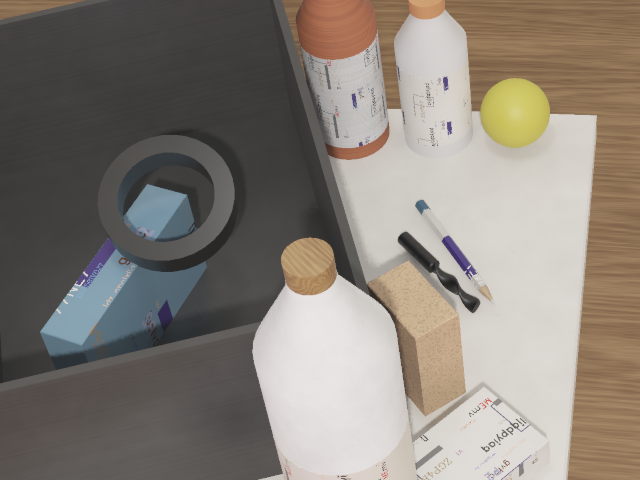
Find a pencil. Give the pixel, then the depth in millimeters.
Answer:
[454, 249], 1227 millimeters

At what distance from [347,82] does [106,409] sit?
15.35 inches

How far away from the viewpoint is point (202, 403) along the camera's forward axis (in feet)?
3.377

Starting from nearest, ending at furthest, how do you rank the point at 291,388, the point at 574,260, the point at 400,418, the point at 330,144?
the point at 291,388
the point at 400,418
the point at 574,260
the point at 330,144

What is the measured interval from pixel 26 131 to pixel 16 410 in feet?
1.329

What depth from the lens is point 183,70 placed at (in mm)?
1319

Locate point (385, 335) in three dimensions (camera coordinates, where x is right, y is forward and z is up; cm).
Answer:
(3.9, 87.6, -5.7)

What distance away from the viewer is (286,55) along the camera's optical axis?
121.5cm

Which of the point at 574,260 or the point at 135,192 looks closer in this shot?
the point at 574,260

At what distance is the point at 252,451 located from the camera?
3.548ft

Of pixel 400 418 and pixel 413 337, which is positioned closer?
pixel 400 418

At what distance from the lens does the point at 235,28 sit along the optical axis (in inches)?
51.07

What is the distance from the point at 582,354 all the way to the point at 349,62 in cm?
94.2

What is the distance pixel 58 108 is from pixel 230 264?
22.1 centimetres

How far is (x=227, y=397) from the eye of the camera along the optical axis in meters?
1.030

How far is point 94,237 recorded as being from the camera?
4.256ft

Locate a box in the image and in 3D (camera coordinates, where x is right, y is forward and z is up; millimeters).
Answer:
(481,444), at (117, 1069, -148)

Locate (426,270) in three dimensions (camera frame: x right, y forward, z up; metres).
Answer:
(0.089, 1.227, -0.025)

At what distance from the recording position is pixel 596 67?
8.058 feet
